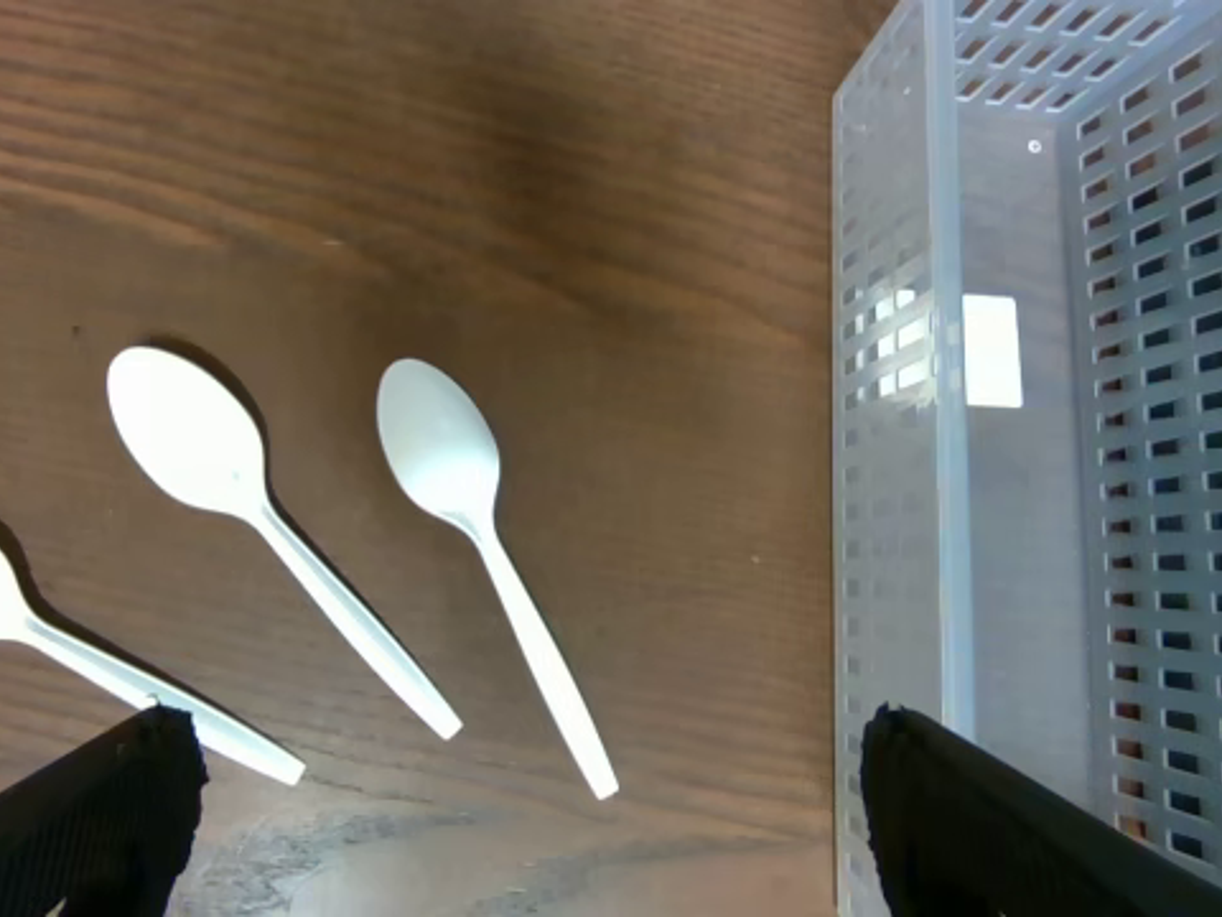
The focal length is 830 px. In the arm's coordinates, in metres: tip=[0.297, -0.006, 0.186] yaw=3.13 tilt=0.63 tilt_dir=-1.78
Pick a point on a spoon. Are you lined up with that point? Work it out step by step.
Spoon: pixel (434, 429)
Where the gripper would land if lowered vertically: (437, 643)
Gap right in the picture ≈ -0.004 m
Gap up in the picture ≈ 0.074 m
Picture right, in the arm's axes = (cos(yaw), sin(yaw)) = (cos(3.13), sin(3.13)) = (-1.000, 0.012)
Picture up, in the arm's axes = (-sin(yaw), cos(yaw)) = (-0.012, -1.000)
Move = gap right × picture right + gap up × picture up = -0.004 × (-1.000, 0.012) + 0.074 × (-0.012, -1.000) = (0.003, -0.074) m
New position = tip + move = (0.297, -0.006) + (0.003, -0.074) = (0.300, -0.080) m
Distance to move = √(0.003² + (-0.074)²) = 0.074 m
Lined up (within 0.02 m)? 0.074 ≥ 0.02, so no
